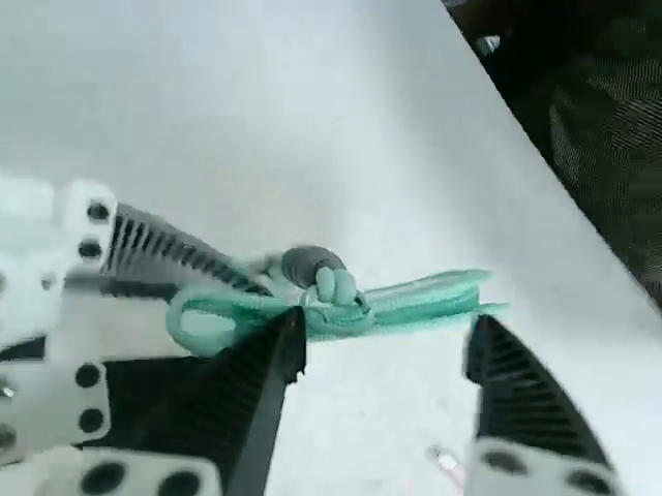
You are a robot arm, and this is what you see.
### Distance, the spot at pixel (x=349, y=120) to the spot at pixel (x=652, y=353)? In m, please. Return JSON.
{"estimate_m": 0.371}

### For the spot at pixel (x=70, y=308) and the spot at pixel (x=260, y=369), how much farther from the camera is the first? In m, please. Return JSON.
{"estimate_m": 0.205}

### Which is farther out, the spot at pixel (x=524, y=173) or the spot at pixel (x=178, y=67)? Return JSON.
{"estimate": "spot at pixel (x=524, y=173)"}

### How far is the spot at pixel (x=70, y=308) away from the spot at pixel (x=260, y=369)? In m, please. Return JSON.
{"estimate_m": 0.256}

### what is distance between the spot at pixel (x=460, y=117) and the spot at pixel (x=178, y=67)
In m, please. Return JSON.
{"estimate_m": 0.268}

